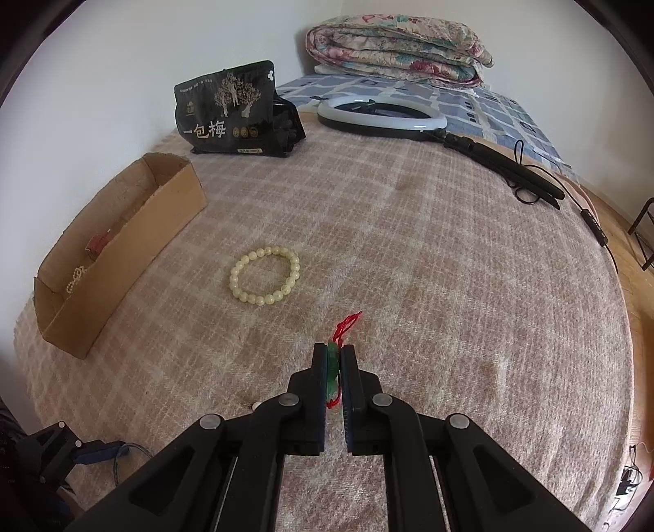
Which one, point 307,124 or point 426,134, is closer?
point 426,134

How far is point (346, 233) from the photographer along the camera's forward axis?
228 mm

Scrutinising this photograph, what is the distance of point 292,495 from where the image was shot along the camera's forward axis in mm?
116

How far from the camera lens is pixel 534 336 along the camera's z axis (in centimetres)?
15.5

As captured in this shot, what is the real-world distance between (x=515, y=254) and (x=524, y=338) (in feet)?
0.31

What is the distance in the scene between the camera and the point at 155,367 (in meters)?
0.17

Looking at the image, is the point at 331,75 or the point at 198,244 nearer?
the point at 198,244

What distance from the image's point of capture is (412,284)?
193 mm

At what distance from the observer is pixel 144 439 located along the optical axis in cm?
13.1

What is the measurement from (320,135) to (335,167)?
116mm

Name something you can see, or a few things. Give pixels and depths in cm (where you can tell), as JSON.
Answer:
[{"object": "bead bracelet", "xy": [265, 279]}, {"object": "green pendant", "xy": [333, 360], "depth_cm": 12.0}, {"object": "plaid blanket", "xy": [469, 253], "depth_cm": 20.6}]

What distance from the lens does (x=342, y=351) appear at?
113mm

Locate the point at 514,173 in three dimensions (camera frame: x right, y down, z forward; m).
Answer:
(0.275, -0.164, 0.271)

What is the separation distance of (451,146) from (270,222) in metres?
0.31

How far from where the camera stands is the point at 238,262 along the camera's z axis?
0.696ft

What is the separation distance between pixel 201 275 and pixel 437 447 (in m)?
0.22

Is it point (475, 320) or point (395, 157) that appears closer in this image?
point (475, 320)

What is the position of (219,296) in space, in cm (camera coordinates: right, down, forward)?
(-9.2, 1.0, 19.9)
